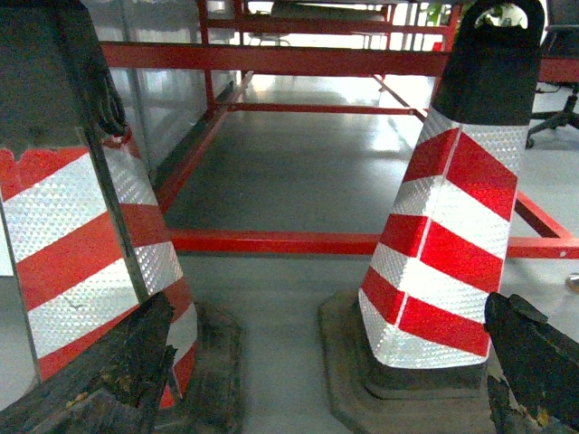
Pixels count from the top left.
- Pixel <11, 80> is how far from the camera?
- 348 millimeters
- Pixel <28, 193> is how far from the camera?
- 392 millimeters
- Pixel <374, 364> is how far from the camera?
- 652 millimeters
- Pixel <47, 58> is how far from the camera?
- 345 millimeters
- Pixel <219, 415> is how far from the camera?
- 584 millimeters
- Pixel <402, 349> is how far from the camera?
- 604 millimeters
